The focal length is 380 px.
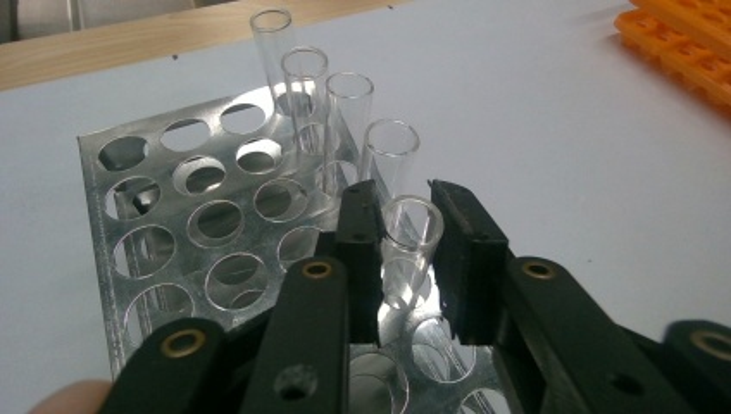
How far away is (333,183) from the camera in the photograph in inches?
5.01

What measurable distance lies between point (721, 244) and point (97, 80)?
432 millimetres

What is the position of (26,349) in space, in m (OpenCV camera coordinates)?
(-0.153, 0.064, 0.168)

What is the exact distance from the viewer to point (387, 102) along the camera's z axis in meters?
0.28

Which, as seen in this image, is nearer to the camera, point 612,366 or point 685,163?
point 612,366

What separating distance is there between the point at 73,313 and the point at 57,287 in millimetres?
18

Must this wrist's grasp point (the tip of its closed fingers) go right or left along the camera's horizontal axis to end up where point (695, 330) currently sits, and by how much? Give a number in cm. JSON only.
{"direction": "right", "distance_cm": 4.4}

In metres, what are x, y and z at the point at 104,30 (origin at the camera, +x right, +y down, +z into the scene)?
(-0.240, -0.163, 0.341)

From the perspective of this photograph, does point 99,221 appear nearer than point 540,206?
Yes

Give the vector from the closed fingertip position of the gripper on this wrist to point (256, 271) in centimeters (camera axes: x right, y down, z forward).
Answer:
(-4.5, 1.9, 0.8)

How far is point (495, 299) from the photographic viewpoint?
0.08 m

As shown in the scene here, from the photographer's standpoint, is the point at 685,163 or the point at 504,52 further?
the point at 504,52

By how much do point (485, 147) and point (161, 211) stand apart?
20.7cm

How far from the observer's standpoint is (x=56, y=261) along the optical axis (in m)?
0.19

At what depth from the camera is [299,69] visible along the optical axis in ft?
0.36

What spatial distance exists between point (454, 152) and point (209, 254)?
0.597ft

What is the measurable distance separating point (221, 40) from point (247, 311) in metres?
0.32

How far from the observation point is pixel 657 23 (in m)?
0.32

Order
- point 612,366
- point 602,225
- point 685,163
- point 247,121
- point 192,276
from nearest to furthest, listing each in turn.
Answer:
point 612,366 → point 192,276 → point 247,121 → point 602,225 → point 685,163

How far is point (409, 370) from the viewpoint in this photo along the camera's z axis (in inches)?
3.52

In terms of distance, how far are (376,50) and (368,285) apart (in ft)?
0.92

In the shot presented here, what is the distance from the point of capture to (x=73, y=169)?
225 millimetres

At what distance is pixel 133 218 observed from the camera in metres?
0.13

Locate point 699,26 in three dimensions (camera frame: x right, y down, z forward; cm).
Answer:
(25.6, -13.8, 28.6)

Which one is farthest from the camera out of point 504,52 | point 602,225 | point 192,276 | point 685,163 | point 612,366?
point 504,52

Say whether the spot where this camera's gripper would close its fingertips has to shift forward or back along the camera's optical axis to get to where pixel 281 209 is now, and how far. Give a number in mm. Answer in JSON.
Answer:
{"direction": "forward", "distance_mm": 21}

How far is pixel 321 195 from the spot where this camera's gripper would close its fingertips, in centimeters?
2.9
